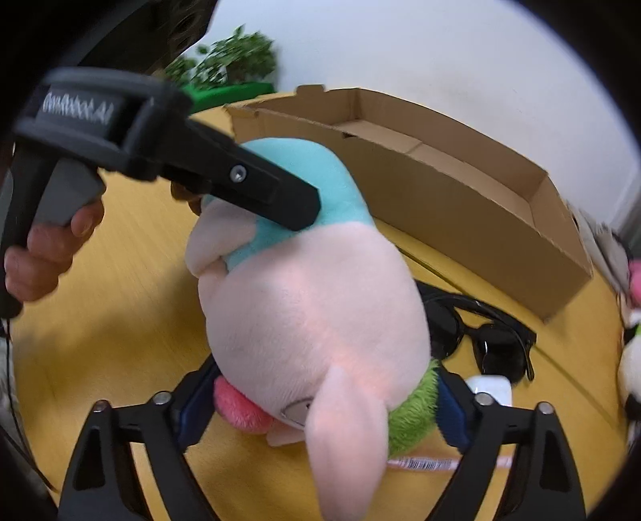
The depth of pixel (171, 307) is 168mm.
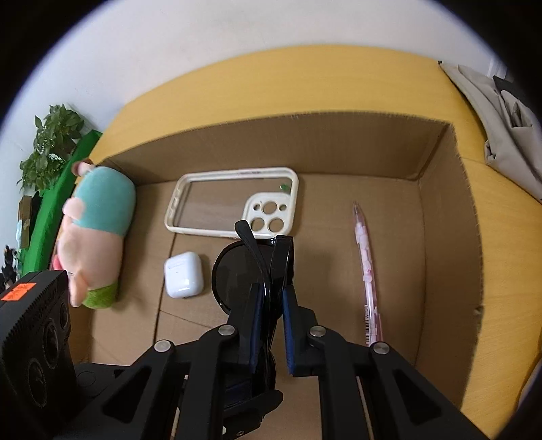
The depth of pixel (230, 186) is 225mm.
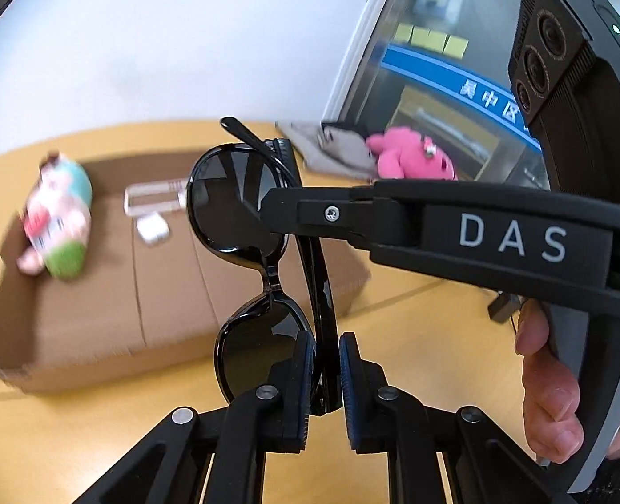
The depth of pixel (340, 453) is 233mm.
